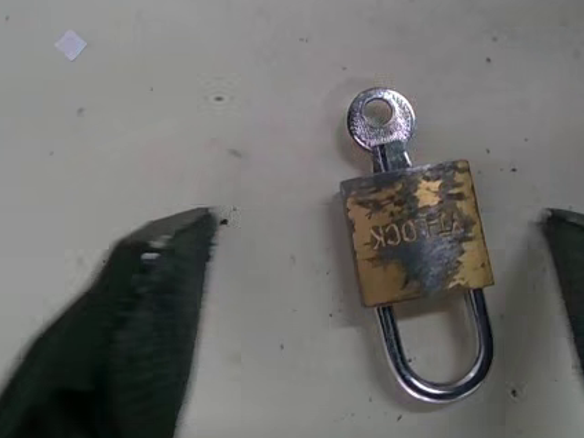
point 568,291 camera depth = 0.093m
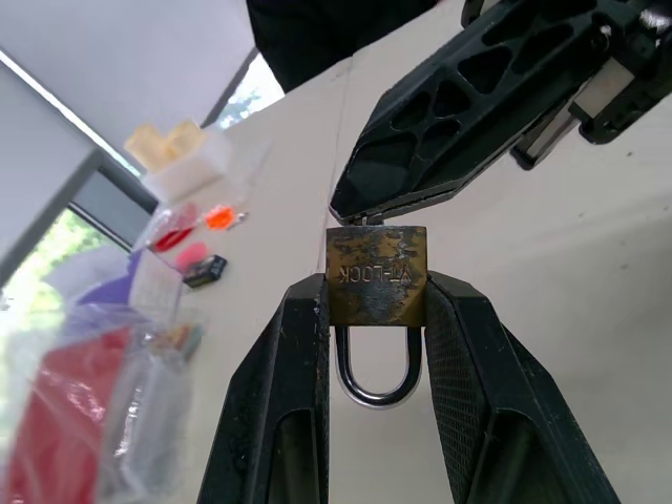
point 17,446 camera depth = 0.304m
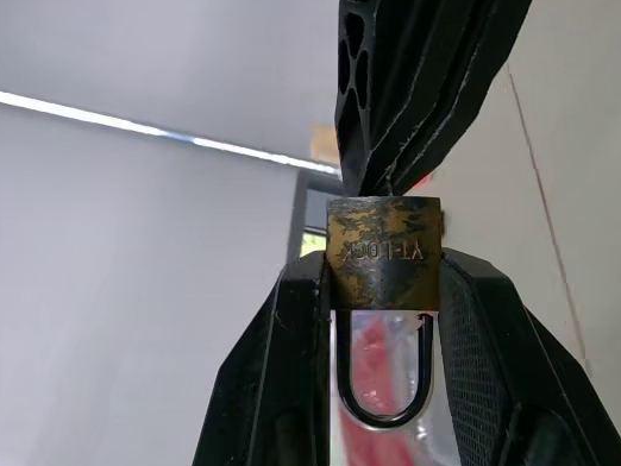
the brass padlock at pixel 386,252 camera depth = 0.094m
